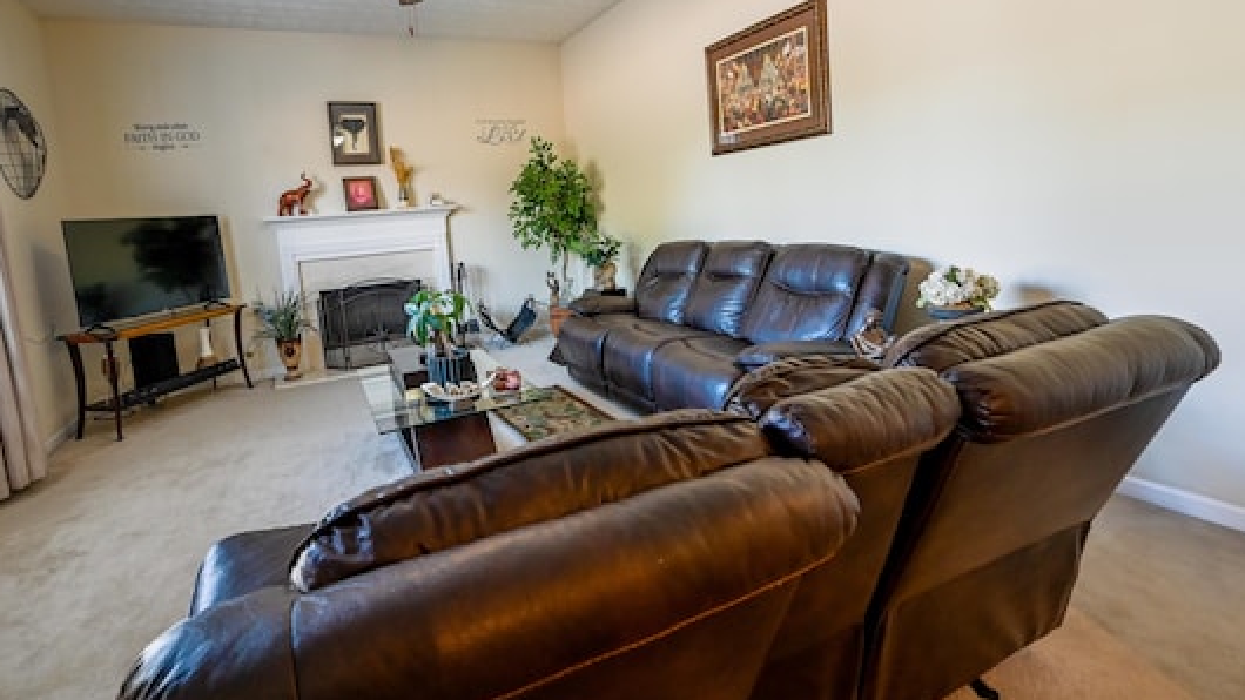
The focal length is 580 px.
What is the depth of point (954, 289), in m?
2.330
